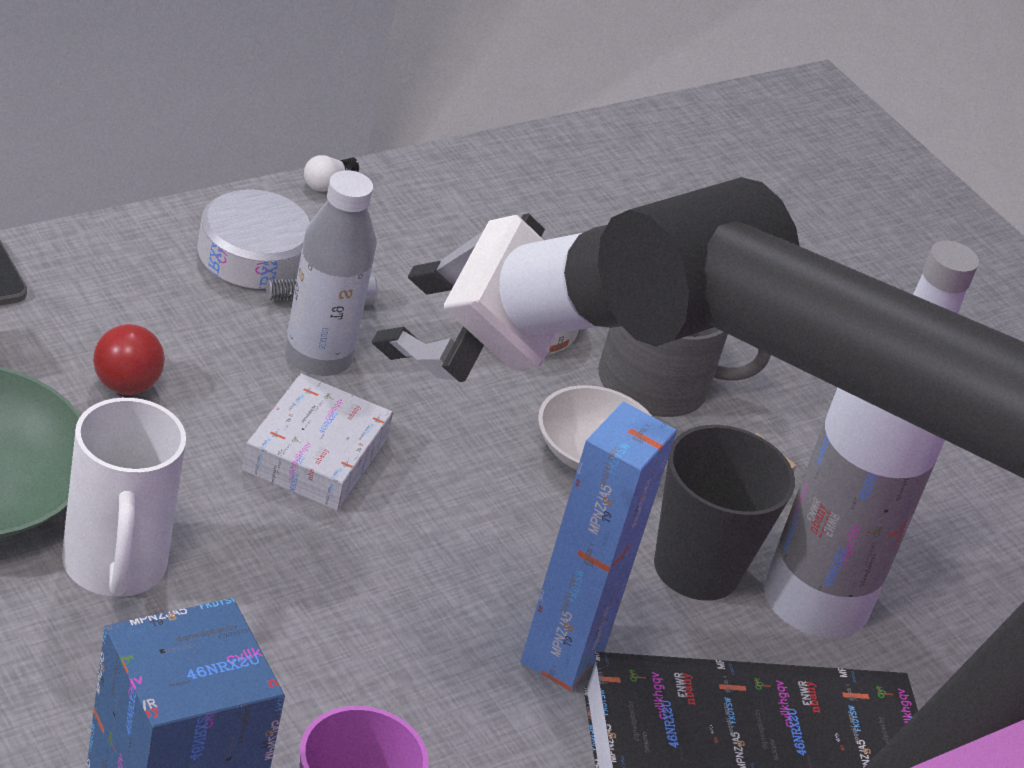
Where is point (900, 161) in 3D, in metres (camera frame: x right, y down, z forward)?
(0.340, -0.195, 2.071)

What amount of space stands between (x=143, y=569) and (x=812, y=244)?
700 millimetres

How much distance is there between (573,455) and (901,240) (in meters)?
0.44

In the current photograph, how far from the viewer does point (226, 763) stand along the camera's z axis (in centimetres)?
122.0

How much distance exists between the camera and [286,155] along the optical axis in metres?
3.06

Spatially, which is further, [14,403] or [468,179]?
[468,179]

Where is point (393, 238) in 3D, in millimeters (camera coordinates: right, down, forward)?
(-92, -113, 1842)

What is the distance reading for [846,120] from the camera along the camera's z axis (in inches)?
82.83

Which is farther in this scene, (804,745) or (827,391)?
(827,391)

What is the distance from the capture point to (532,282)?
119.8 centimetres

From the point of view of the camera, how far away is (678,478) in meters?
1.55

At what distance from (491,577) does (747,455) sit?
0.632 ft

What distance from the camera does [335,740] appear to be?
136.3 centimetres

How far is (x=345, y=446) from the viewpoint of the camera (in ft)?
5.28

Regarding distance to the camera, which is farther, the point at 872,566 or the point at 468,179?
the point at 468,179

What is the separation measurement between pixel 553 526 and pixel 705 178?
46.9cm

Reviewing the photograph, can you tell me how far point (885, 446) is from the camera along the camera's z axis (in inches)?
58.70
